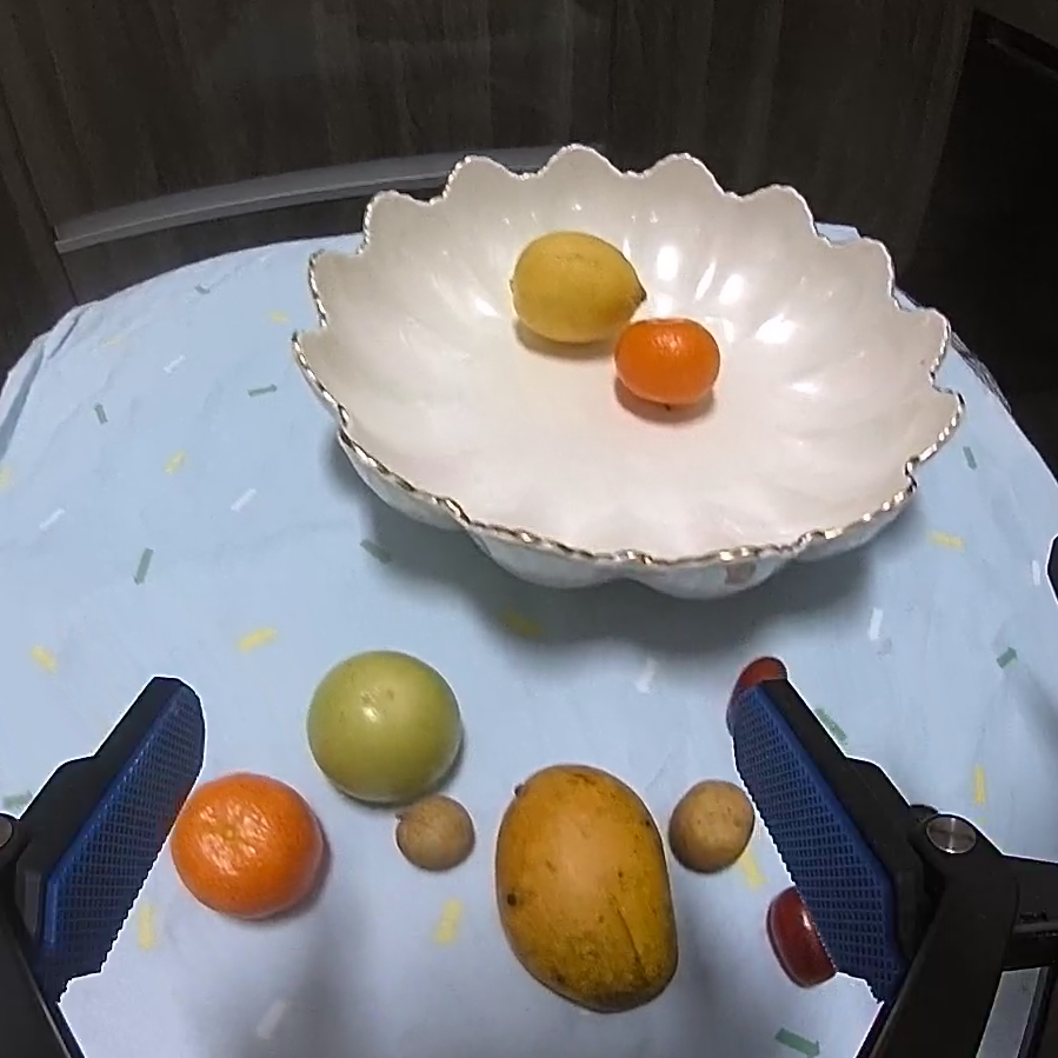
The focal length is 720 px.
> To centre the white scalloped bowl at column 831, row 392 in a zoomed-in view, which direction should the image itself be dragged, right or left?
Left
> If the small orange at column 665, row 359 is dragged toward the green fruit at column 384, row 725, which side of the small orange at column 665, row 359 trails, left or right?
Right
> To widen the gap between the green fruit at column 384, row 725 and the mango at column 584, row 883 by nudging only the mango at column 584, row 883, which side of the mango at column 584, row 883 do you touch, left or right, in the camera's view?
Left
